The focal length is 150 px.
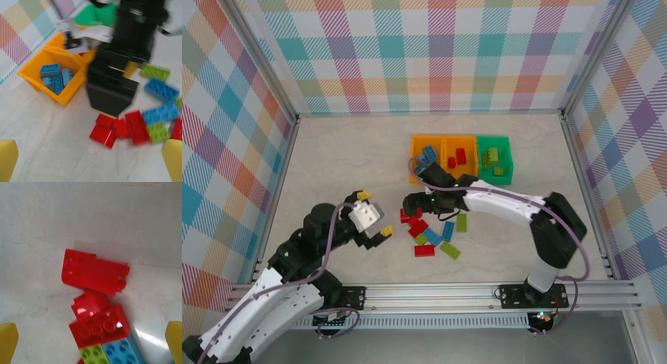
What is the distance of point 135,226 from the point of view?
0.159m

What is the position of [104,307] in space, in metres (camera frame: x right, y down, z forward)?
(0.014, 0.037, 0.159)

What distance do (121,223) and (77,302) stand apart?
0.099 m

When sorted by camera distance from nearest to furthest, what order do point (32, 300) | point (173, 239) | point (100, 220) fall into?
point (173, 239), point (100, 220), point (32, 300)

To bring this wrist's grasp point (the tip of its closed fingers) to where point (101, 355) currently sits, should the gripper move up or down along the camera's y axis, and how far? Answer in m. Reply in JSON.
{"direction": "down", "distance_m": 0.059}

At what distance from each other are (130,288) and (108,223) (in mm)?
78

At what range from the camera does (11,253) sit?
234 millimetres

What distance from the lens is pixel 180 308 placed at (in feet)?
0.492

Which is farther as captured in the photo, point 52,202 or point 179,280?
point 52,202

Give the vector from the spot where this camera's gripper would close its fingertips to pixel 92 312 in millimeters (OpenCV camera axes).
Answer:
(2, 6, 63)

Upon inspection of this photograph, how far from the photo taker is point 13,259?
0.767 feet

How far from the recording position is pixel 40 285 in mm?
217

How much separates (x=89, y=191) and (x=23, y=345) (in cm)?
25.4

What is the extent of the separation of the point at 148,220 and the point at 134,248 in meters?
0.031

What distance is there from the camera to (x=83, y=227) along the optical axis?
0.599 feet

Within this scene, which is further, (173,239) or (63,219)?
(63,219)

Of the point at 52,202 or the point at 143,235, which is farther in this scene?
the point at 52,202

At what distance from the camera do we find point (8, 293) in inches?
9.70

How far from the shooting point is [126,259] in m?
0.167

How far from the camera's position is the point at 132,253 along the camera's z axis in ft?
0.535

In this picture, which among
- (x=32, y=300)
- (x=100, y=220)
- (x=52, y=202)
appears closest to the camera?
(x=100, y=220)

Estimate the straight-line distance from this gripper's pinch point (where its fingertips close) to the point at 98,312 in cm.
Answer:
6.2

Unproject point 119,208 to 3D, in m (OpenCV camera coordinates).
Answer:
(0.031, -0.071, 0.164)

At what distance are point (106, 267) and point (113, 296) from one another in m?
0.047

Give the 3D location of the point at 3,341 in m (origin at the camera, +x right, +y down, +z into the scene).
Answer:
(-0.047, 0.037, 0.079)

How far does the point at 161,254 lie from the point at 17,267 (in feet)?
0.669

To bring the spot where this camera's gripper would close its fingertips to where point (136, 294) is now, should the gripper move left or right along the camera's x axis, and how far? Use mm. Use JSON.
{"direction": "right", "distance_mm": 50}
